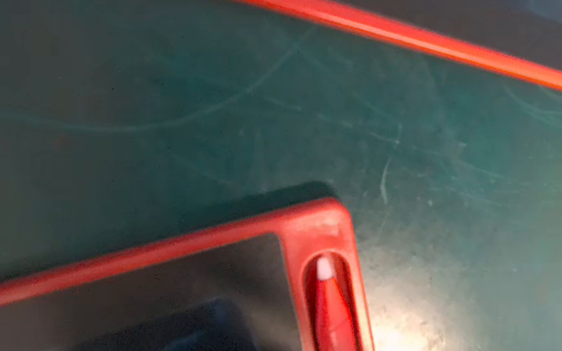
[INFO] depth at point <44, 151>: 81 millimeters
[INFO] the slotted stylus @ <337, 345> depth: 93 millimeters
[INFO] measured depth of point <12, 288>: 83 millimeters
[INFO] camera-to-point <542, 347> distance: 112 millimeters
